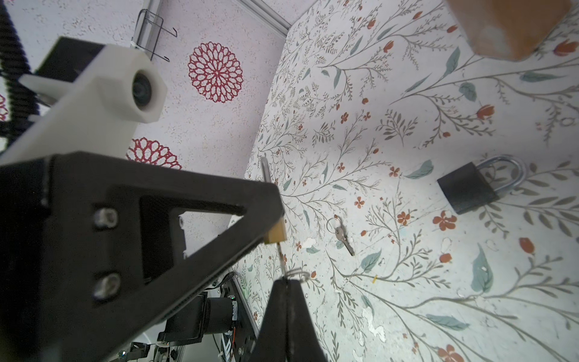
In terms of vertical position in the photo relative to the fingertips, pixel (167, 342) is further down.
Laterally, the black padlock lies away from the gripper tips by 14.5 cm right.
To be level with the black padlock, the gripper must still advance 7.4 cm.
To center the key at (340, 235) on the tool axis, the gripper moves 7.2 cm right and 9.8 cm down.
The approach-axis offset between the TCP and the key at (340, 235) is 14.3 cm.
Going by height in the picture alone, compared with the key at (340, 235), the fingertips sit lower.
